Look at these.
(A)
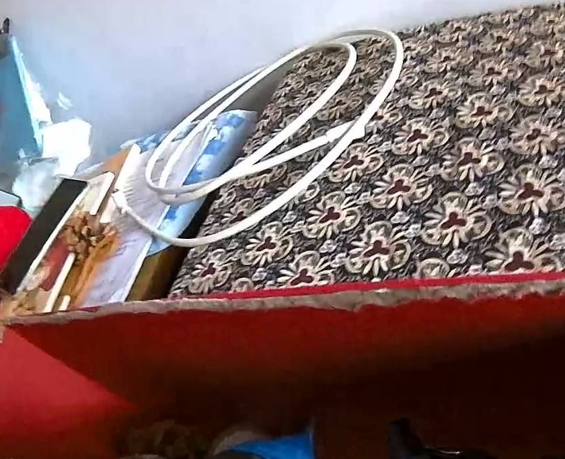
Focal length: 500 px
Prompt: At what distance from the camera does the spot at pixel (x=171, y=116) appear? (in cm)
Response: The depth is 69.2 centimetres.

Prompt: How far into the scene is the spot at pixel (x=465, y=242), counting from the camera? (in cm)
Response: Depth: 26.7 centimetres.

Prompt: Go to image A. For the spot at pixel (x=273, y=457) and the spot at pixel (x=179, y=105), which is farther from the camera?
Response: The spot at pixel (x=179, y=105) sits farther back.

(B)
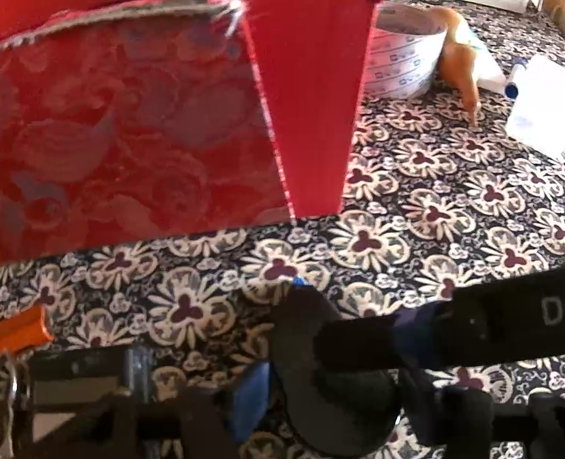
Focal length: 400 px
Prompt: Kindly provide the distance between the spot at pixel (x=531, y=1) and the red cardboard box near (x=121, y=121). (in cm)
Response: 71.4 centimetres

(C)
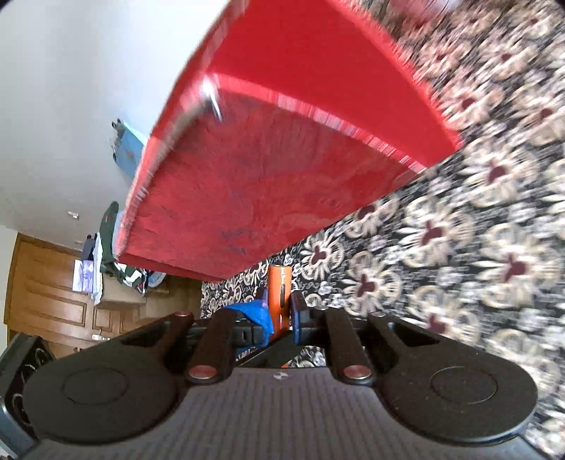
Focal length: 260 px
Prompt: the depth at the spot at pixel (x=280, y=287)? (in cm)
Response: Roughly 12.4 centimetres from the viewpoint.

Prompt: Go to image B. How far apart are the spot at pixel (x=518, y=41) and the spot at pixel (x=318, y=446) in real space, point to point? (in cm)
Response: Approximately 51.2 centimetres.

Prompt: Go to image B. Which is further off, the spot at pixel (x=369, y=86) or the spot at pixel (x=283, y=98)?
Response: The spot at pixel (x=369, y=86), I'd say.

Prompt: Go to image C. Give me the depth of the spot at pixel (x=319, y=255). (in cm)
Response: Approximately 20.5 centimetres.

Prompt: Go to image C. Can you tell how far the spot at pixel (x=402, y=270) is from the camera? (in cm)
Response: Looks like 14.4 centimetres.

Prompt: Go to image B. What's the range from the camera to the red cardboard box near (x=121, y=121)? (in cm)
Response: The red cardboard box near (x=121, y=121) sits about 14.7 centimetres away.

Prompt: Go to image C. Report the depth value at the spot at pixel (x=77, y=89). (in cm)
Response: Its depth is about 58.6 centimetres.

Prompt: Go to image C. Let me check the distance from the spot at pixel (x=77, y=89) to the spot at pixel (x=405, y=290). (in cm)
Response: It's about 101.8 centimetres.

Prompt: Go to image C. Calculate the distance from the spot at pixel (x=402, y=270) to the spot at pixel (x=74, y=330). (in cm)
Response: Close to 269.5 centimetres.

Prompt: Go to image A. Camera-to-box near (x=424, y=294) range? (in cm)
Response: Estimated at 10.6 centimetres.

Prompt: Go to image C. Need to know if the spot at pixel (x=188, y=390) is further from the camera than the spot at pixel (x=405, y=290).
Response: Nope.

